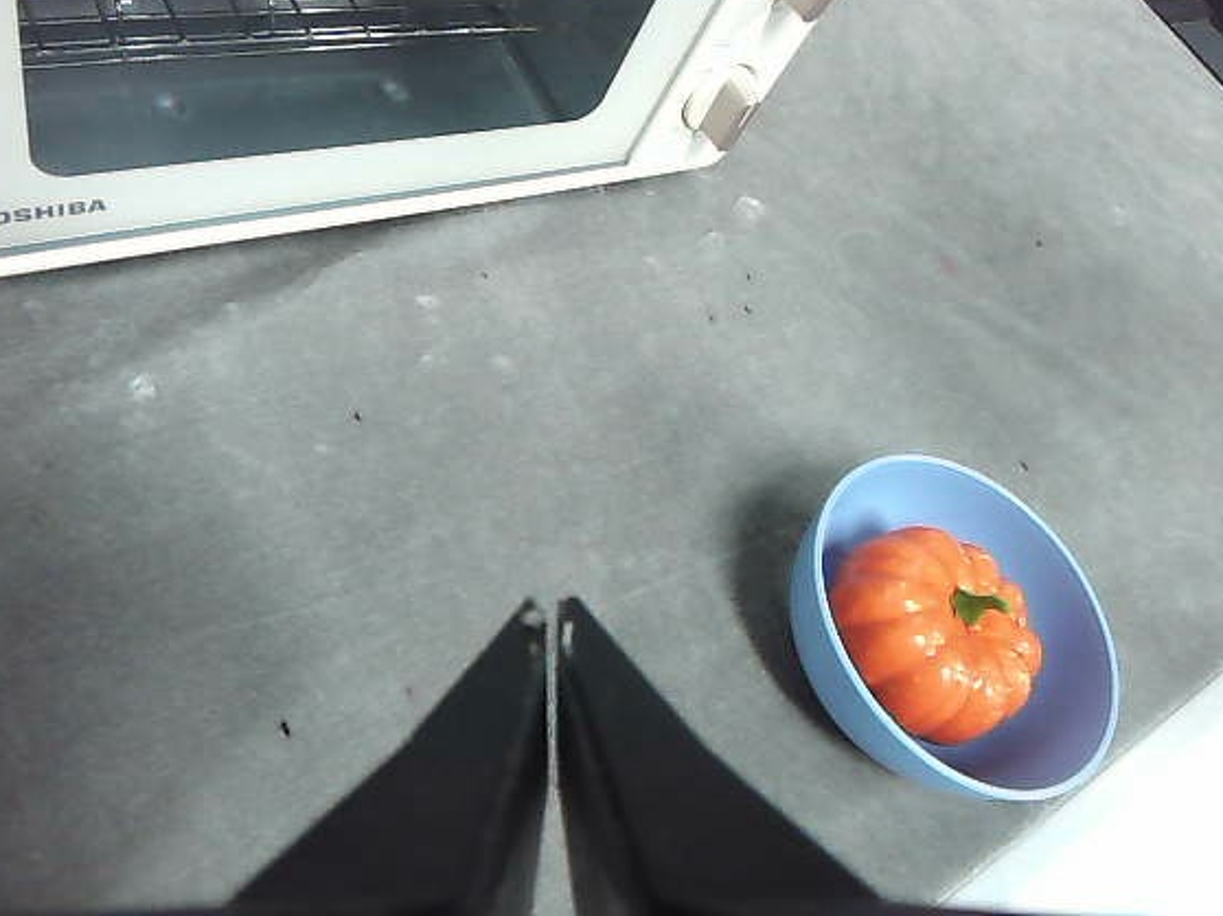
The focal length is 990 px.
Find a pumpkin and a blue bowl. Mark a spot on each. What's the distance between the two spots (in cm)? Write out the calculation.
Pumpkin: pixel (943, 647), depth ≈ 36.9 cm
Blue bowl: pixel (1042, 752), depth ≈ 38.0 cm
Difference across the image ≈ 5.9 cm
Depth difference = 38.0 − 36.9 = 1.1 cm
Straight-line distance = √(difference across the image² + depth difference²) = √(5.9² + 1.1²) = 6.0 cm
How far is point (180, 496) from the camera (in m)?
0.353
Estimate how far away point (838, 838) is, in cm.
37.9
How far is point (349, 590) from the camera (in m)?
0.357
